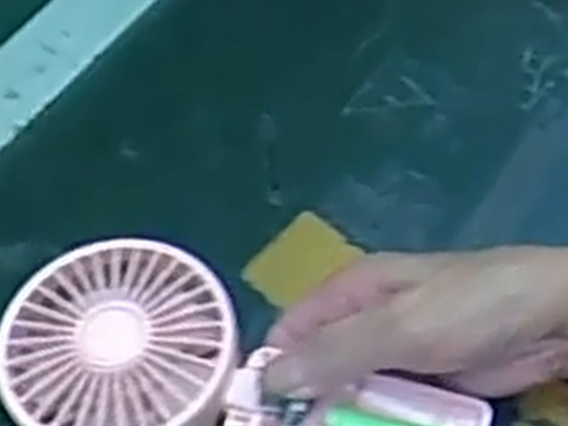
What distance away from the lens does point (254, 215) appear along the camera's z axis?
0.538 metres

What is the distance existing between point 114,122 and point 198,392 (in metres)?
0.166

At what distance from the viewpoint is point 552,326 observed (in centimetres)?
42.5

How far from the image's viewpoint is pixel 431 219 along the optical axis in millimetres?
532

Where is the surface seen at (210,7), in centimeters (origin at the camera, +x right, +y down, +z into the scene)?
(-3.6, -10.3, 59.4)

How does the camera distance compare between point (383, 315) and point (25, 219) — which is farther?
point (25, 219)

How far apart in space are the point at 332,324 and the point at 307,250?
191 mm

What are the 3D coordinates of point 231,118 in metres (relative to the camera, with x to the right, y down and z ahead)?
(-0.025, -0.045, 0.560)

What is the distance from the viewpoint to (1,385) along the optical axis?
1.464 ft

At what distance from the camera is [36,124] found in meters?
0.559

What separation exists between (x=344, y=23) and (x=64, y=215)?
171 mm

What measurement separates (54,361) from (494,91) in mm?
252

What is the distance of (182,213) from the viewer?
53.9 centimetres

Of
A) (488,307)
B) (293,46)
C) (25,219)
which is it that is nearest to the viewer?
(488,307)

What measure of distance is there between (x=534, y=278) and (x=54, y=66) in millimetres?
272

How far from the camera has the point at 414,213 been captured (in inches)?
20.99

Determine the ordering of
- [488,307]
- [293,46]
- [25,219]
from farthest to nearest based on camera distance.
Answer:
[293,46]
[25,219]
[488,307]

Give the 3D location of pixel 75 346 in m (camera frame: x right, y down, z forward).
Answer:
(-0.078, 0.050, 0.452)

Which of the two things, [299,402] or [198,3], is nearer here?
[299,402]

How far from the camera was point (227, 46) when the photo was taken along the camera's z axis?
577 mm

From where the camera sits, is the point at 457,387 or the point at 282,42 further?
the point at 282,42

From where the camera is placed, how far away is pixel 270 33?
585 mm

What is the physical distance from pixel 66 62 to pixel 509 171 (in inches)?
8.64
